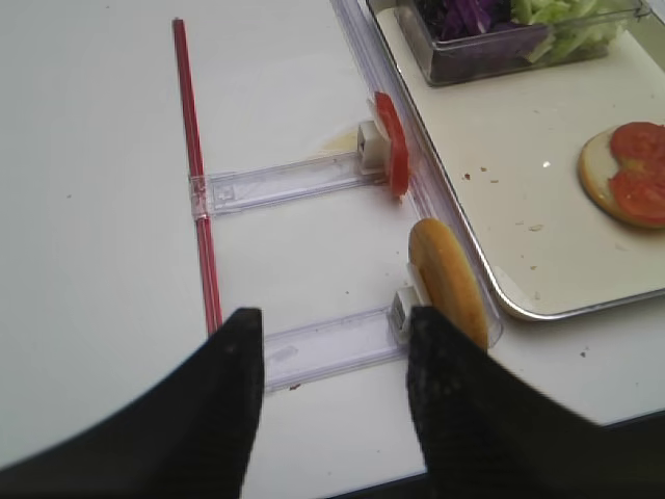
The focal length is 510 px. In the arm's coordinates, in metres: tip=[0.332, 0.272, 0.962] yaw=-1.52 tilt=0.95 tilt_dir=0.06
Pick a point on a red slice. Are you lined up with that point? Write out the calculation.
Red slice: at (398, 168)
Going straight down, the gripper lands at: (337, 469)
Gap right in the image: about 0.045 m
Gap up in the image: about 0.183 m
Image right, in the arm's axes = (cos(yaw), sin(yaw)) = (cos(-1.52), sin(-1.52)) = (0.051, -0.999)
Image up, in the arm's axes = (-sin(yaw), cos(yaw)) = (0.999, 0.051)
Move = gap right * image right + gap up * image up = 0.045 * (0.051, -0.999) + 0.183 * (0.999, 0.051) = (0.185, -0.036) m
Target = tip + move = (0.332, 0.272) + (0.185, -0.036) = (0.517, 0.236) m
Distance to move = sqrt(0.185^2 + (-0.036)^2) = 0.188 m
Lined up (within 0.02 m)? 0.188 >= 0.02, so no
